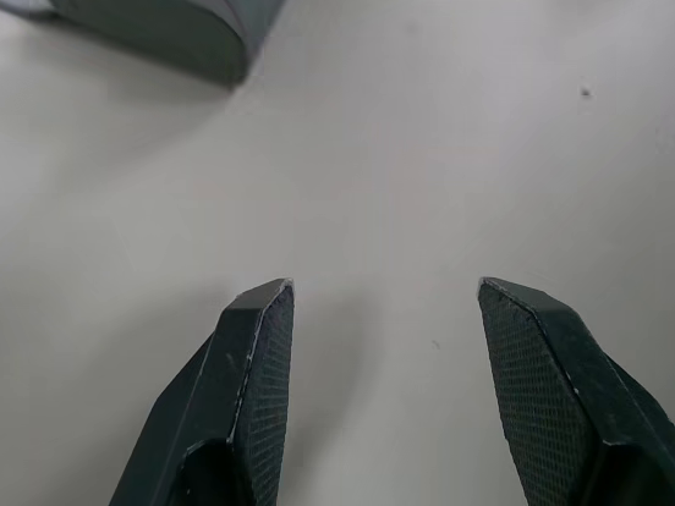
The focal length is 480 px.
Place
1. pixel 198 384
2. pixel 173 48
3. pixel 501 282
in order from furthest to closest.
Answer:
pixel 173 48
pixel 501 282
pixel 198 384

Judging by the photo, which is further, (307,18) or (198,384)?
(307,18)

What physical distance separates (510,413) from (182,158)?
4.20 inches

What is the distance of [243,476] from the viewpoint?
63mm

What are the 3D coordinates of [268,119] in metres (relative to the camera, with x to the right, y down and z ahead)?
(-0.020, -0.040, 0.144)

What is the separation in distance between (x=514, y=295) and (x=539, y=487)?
3.1 centimetres

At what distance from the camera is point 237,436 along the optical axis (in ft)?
0.200

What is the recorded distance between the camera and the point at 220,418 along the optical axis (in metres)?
0.062

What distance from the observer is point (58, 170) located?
13.2cm

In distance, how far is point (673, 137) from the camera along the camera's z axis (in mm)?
159

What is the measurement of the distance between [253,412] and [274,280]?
0.167 feet

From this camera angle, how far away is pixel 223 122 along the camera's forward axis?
14.2 cm

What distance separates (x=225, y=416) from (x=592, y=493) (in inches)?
1.88

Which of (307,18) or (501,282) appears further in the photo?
(307,18)

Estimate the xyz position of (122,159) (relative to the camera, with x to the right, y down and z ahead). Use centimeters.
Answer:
(-6.0, -2.6, 13.5)

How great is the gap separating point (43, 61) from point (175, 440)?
0.426 ft

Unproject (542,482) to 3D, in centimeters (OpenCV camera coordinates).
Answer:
(3.1, 3.4, 7.1)

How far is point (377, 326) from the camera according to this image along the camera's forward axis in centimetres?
12.6

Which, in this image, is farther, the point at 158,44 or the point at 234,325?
the point at 158,44

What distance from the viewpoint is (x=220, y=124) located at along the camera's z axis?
142mm

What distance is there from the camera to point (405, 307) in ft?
0.421

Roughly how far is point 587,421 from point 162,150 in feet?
0.403

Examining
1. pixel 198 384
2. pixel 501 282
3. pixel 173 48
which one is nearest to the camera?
pixel 198 384
